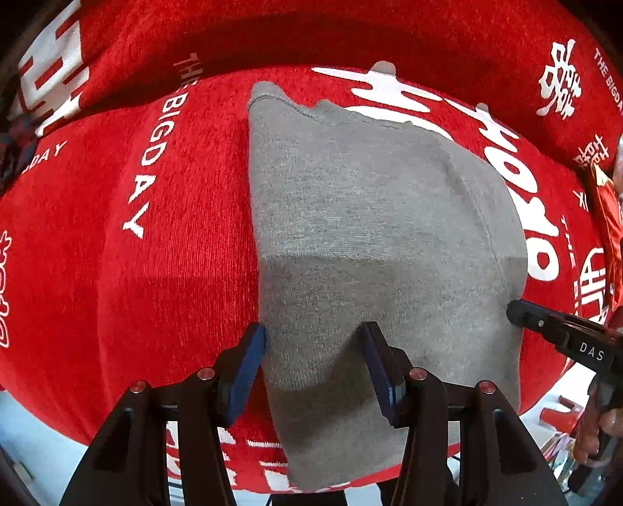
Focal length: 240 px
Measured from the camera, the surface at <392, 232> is 13.8 centimeters away.
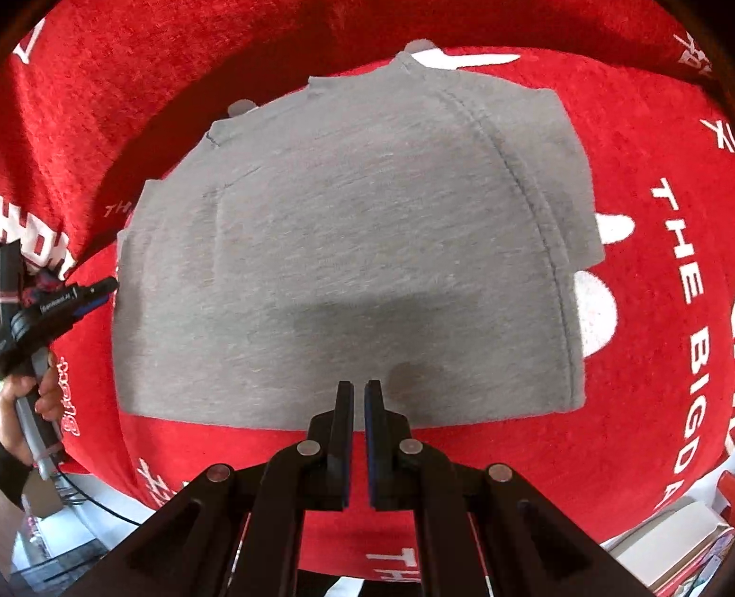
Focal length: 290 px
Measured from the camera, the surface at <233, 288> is 21.1 centimeters away.
